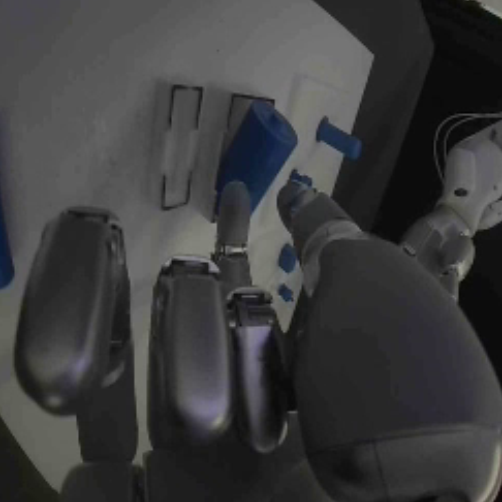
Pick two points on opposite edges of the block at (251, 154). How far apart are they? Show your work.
Physical span ~ 3.0 cm
Opposite edges: (231, 143), (278, 169)
Apparent span = sqrt((278 - 231)**2 + (169 - 143)**2) = 54 px
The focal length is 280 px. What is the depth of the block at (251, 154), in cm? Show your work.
Depth = focal length * physical span / apparent span = 280 * 3.0 / 54 = 15.6 cm
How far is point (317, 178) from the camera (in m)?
0.31
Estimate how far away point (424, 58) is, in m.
0.51
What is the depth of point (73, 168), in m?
0.10
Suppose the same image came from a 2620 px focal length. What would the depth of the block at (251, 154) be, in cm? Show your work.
Depth = focal length * physical span / apparent span = 2620 * 3.0 / 54 = 145.6 cm
